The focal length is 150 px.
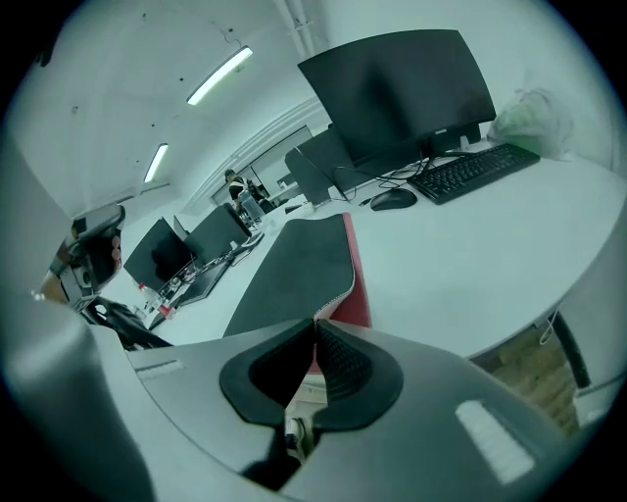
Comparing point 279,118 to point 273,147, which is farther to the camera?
point 273,147

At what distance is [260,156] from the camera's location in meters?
3.224

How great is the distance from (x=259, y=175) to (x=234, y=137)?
1110 millimetres

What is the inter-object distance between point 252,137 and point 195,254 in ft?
9.248

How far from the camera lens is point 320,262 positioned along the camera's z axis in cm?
28.4

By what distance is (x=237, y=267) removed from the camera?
21.67 inches

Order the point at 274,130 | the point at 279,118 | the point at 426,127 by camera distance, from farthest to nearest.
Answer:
1. the point at 274,130
2. the point at 279,118
3. the point at 426,127

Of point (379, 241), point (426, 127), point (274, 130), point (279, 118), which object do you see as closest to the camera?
point (379, 241)

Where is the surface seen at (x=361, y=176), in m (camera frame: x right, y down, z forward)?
(0.169, -0.265, 0.510)

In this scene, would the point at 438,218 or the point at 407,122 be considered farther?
the point at 407,122

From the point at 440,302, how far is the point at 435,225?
0.487 feet

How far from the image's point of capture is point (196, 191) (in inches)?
125.88

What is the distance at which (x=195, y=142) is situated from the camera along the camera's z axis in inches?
105.11

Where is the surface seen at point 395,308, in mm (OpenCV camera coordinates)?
(93, 72, 154)

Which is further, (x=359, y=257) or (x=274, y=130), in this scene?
(x=274, y=130)

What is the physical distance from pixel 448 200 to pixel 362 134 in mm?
285

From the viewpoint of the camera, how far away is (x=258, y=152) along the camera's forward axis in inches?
122.72

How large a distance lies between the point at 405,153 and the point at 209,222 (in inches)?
38.63

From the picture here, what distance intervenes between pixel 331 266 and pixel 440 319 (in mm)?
180

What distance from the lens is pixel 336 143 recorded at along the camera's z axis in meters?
0.452

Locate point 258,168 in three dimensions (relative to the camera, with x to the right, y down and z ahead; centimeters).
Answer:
(-150.6, -206.3, 341.4)

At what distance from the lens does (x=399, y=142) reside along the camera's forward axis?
342 mm

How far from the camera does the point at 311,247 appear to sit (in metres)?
0.347
